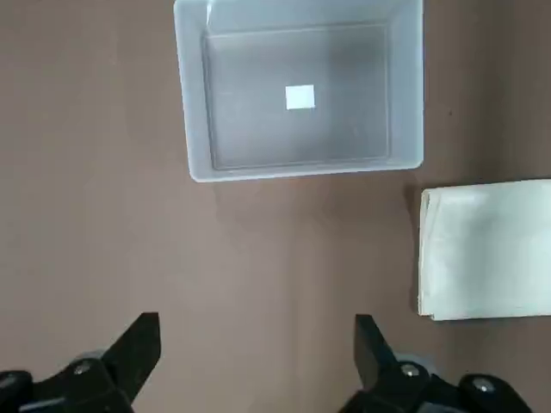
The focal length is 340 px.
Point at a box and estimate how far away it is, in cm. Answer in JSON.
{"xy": [299, 86], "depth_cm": 54.3}
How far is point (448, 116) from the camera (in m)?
0.547
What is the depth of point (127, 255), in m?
0.583
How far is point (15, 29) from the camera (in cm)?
52.6
